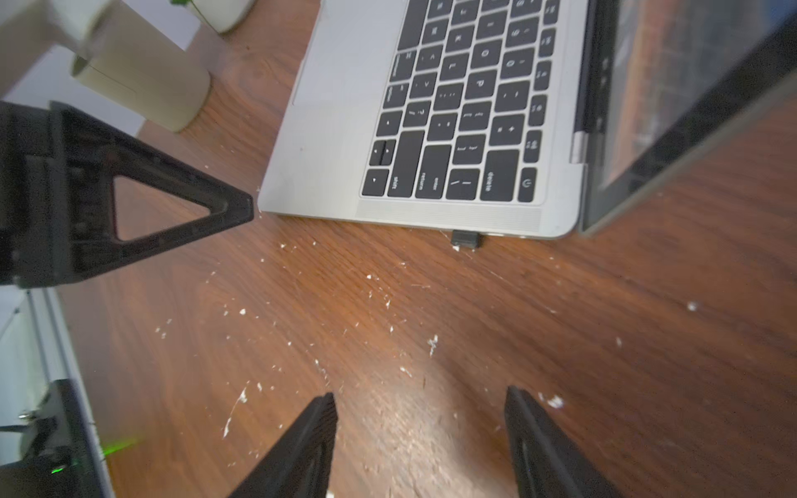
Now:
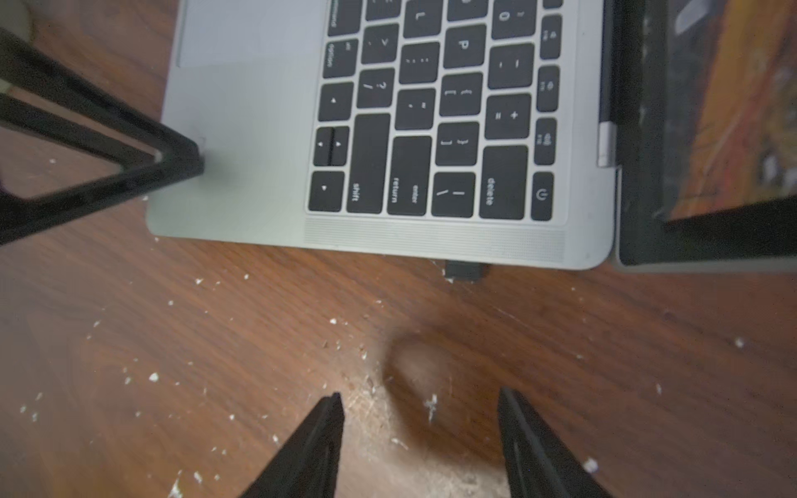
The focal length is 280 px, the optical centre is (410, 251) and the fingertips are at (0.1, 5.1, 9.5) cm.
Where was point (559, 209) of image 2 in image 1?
[539, 193]
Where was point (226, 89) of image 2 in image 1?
[320, 117]
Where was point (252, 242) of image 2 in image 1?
[320, 217]
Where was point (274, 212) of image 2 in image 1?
[338, 196]
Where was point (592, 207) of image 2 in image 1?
[563, 191]
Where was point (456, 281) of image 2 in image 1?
[461, 249]
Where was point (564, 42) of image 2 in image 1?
[551, 78]
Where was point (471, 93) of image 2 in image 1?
[482, 115]
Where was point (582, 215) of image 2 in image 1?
[555, 196]
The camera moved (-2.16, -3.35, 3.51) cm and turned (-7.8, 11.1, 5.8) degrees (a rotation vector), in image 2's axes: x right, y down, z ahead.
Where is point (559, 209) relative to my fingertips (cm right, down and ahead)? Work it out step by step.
Match in image 1: (539, 193)
Lens distortion: small
With the camera's turn undone = (539, 193) rotated by (7.8, -11.1, -5.8) degrees = (474, 147)
Disparity in x = 474 - 559 = -85 px
Pixels from centre = 474 - 410 = 64 px
Depth = (focal length * move right - pixels from centre * move ahead) / disparity = (280 * (-2.16) - 64 * 3.51) / (-85) = (-604.8 - 224.64) / (-85) = -829.44 / (-85) = 9.8 cm
Right of the camera = (x - centre x) * depth / focal length = (559 - 410) * 9.8 / 280 = 5.2 cm
Down from the camera = (y - centre y) * depth / focal length = (209 - 251) * 9.8 / 280 = -1.5 cm
Offset = (right, down, depth) - fingertips = (5.2, -1.5, 9.8) - (0.1, 5.1, 9.5) = (5.1, -6.6, 0.3) cm
If I closed now, would that point be between the fingertips? no
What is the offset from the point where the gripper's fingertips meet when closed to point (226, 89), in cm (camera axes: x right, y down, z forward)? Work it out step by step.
Match in image 1: (320, 117)
Lens distortion: small, but non-square pixels can throw off triangulation
Depth: about 14.4 cm
Right of the camera: about -9.6 cm
Down from the camera: about -7.8 cm
Offset = (right, down, depth) - fingertips = (-9.6, -7.8, 14.4) - (0.1, 5.1, 9.5) = (-9.7, -12.9, 4.9) cm
If I closed now, would that point be between the fingertips? no
